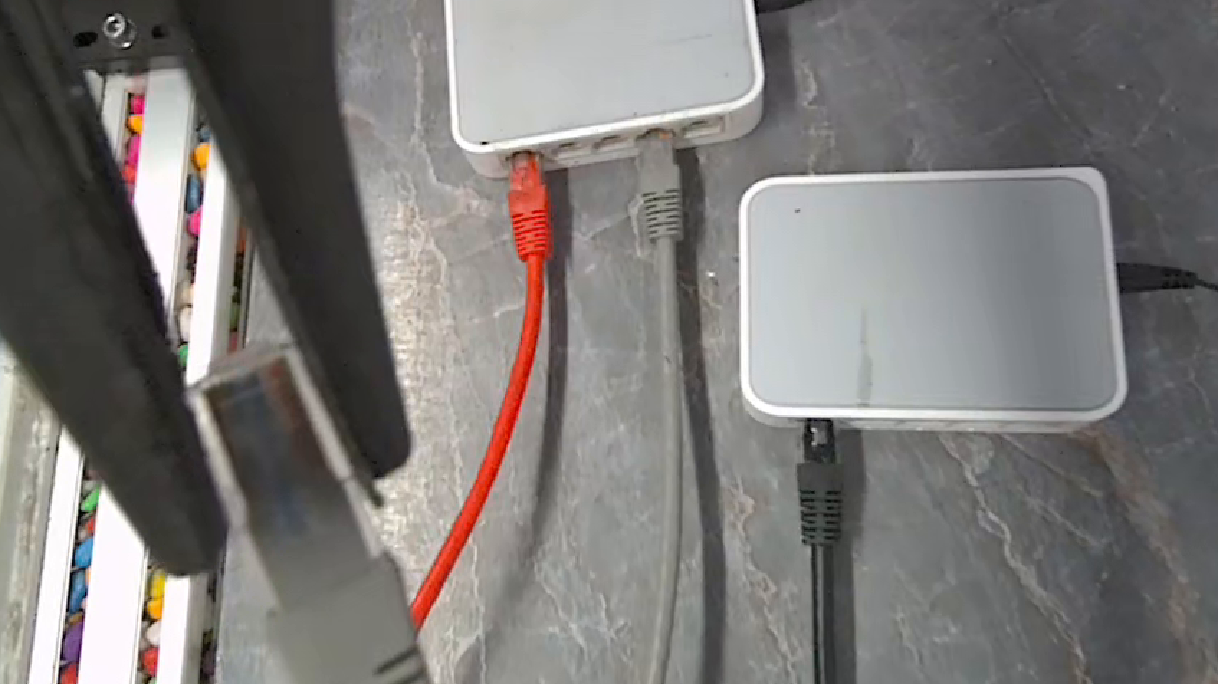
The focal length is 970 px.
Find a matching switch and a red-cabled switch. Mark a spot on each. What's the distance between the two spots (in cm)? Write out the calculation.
Matching switch: at (926, 289), depth ≈ 28.1 cm
Red-cabled switch: at (600, 40), depth ≈ 32.3 cm
Offset in the image plane ≈ 12.1 cm
Depth offset = 32.3 - 28.1 = 4.2 cm
Distance = √(offset in the image plane² + depth offset²) = √(12.1² + 4.2²) = 12.8 cm
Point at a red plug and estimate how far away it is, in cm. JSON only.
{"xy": [528, 211], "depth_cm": 32.0}
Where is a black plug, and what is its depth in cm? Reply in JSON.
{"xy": [820, 487], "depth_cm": 28.0}
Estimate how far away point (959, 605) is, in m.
0.279
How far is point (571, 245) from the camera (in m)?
0.331
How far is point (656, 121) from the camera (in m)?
0.312
